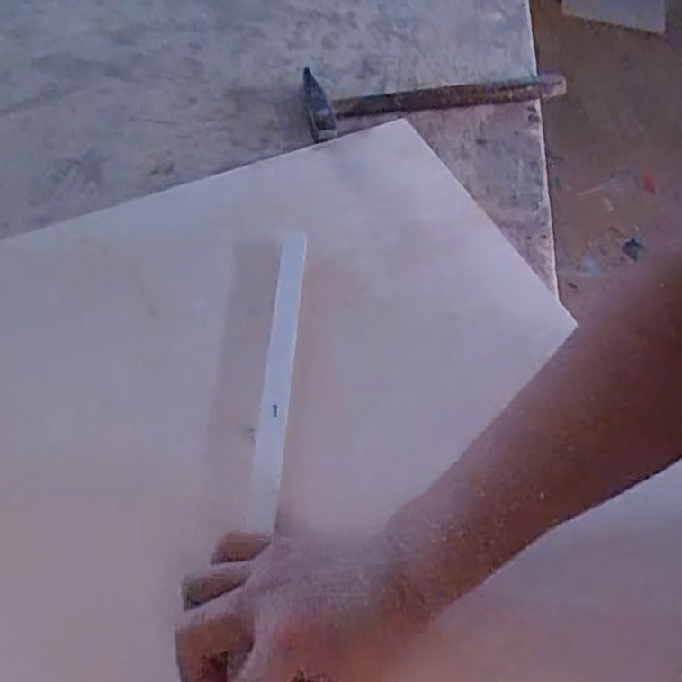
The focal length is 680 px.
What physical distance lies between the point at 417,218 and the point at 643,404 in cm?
26.7

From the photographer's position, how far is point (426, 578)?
0.36m

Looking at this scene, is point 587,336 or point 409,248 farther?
point 409,248

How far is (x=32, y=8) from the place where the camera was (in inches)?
25.00

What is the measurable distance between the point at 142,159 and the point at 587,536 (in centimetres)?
45.8

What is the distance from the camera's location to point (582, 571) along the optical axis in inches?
16.76

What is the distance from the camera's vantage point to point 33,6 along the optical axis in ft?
2.08

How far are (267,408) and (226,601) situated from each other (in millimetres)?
152

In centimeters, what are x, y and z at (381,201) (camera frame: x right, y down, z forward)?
(3.4, -11.6, 56.8)

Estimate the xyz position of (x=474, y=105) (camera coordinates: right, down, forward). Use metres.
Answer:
(0.121, -0.213, 0.618)

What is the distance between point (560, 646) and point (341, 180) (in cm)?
38.0

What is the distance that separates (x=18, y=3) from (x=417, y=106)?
0.38 m

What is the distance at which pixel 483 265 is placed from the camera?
21.78 inches

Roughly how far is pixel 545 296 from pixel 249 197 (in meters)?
0.25

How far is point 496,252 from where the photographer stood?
55.8cm

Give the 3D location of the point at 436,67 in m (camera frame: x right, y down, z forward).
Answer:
(0.088, -0.253, 0.630)

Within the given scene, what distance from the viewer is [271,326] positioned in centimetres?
51.2

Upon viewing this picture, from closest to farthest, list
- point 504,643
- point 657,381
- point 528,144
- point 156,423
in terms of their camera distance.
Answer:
point 657,381, point 504,643, point 156,423, point 528,144

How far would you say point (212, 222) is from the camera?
54.0cm

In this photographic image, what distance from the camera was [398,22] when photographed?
0.65 m

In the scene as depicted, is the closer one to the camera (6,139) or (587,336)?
(587,336)

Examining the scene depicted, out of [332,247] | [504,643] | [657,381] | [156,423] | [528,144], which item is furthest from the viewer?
[528,144]
